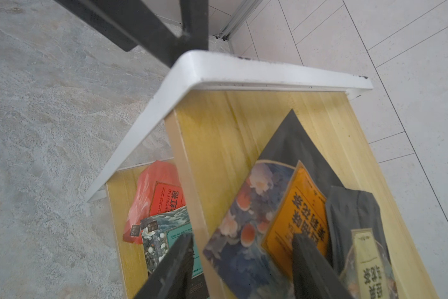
**How much does the wrist need to advance for the fingertips to be even with the beige tea bag seen at (x=371, y=262)?**
1.3 cm

**Does the robot need to move its hand up or down, as its camera sees things, to point at the orange-labelled tea bag seen at (x=279, y=215)?**
up

**For the beige tea bag seen at (x=371, y=262), give the up-or-down offset from the gripper's boresight in the wrist image.**
down 3.2 cm

**How far to the side of the end effector does the beige tea bag seen at (x=371, y=262) lie?**
right 7.3 cm

